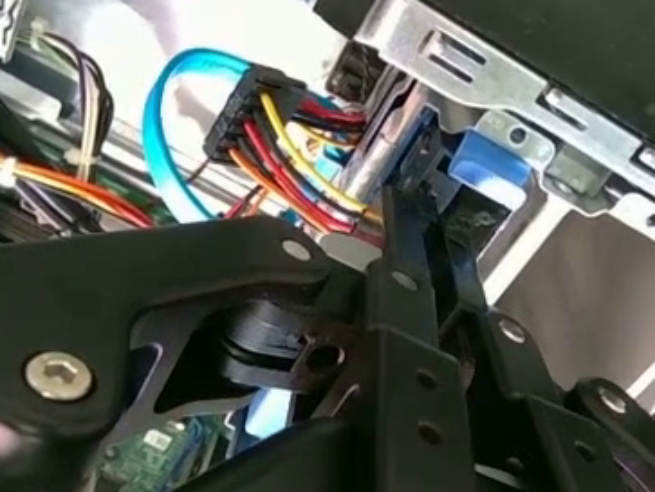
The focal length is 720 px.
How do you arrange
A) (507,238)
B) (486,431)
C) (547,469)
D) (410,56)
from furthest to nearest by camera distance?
(507,238) > (410,56) > (486,431) > (547,469)

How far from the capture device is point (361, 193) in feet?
0.57

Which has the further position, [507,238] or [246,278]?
[507,238]

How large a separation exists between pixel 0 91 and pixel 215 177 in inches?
3.83

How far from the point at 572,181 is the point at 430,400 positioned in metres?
0.08

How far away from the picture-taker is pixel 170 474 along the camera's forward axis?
40.4 cm

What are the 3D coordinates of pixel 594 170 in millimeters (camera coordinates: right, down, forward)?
(56, -16, 149)

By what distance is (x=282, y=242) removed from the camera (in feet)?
0.37

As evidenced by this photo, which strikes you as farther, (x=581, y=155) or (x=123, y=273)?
(x=581, y=155)

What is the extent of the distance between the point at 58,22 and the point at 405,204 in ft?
0.72

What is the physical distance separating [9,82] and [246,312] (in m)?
0.25

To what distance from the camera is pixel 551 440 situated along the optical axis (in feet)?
0.30

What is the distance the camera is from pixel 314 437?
83 millimetres

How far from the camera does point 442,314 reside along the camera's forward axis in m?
0.13

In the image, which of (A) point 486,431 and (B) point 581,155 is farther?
(B) point 581,155

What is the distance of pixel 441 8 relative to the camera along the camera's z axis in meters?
0.12

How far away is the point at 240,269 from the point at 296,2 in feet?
0.19

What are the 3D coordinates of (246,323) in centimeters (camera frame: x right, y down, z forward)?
(-1.2, 1.2, 10.7)

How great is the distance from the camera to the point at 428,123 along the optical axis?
162mm

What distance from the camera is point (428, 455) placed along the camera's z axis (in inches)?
3.04

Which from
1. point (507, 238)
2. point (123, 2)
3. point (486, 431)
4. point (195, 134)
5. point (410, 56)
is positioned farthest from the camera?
point (195, 134)

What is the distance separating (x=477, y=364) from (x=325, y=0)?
6.9 centimetres

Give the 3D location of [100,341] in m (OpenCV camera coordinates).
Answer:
(-0.025, 0.010, 0.078)
